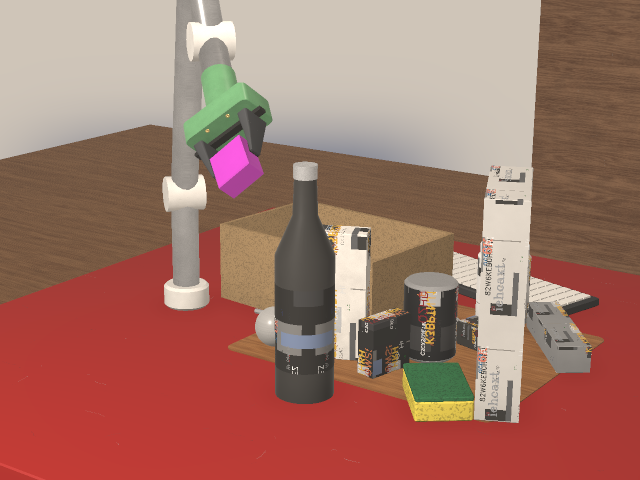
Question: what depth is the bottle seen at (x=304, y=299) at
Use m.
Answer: 1.52 m.

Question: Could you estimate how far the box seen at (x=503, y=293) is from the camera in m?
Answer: 1.46 m.

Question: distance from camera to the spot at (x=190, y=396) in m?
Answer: 1.58 m.

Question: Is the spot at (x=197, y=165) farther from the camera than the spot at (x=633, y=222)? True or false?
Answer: False.

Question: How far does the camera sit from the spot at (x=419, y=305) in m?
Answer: 1.66 m.

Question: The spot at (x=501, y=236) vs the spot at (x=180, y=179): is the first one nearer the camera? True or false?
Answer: True.

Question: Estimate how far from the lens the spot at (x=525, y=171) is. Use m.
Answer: 1.57 m.

